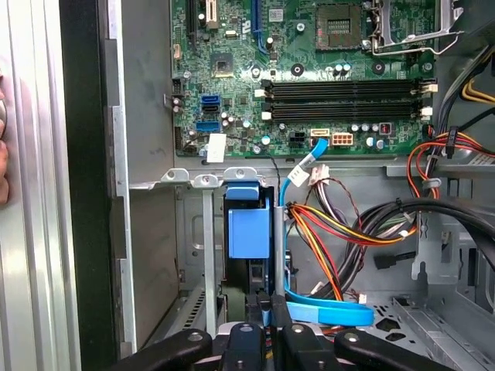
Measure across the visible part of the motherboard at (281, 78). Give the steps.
Actual size: about 23.6 cm
Edge pixels: (172, 78), (432, 78)
Size in the image = 432 - 172 = 260 px
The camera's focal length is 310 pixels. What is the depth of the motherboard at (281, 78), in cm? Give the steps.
Distance from the camera = focal length * actual size / size in the image = 310 * 23.6 / 260 = 28.1 cm
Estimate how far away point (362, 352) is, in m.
0.094
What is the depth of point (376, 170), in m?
0.297
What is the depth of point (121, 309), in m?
0.155
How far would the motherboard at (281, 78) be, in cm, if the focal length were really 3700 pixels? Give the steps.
Distance from the camera = focal length * actual size / size in the image = 3700 * 23.6 / 260 = 335.8 cm
